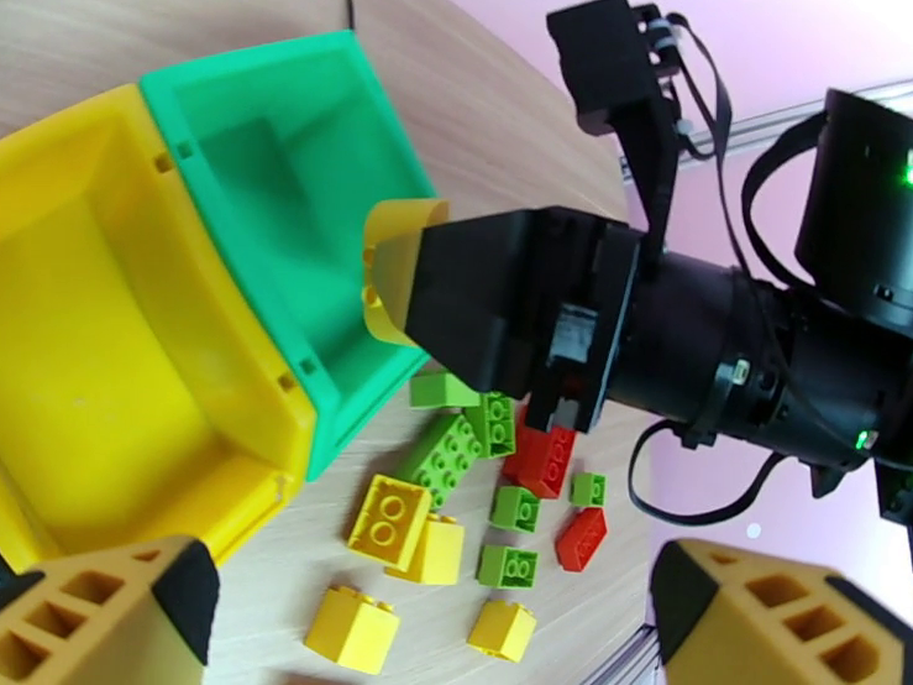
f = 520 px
Once the picture is given a quarter turn to the right, is the yellow brick seen at 356,628 positioned lower or higher than the red lego seen at 582,537?
Answer: higher
To approach the red lego seen at 582,537 from its side facing away from the gripper, should you come in from the right or left, in the camera's view?
Answer: right
Because of the yellow bin seen at 119,404, which side of the frame is the safe lane, left or right?
Answer: right
Would the yellow brick seen at 356,628 need a longer hook than the red lego seen at 582,537 to pull it in to the camera?
Answer: no
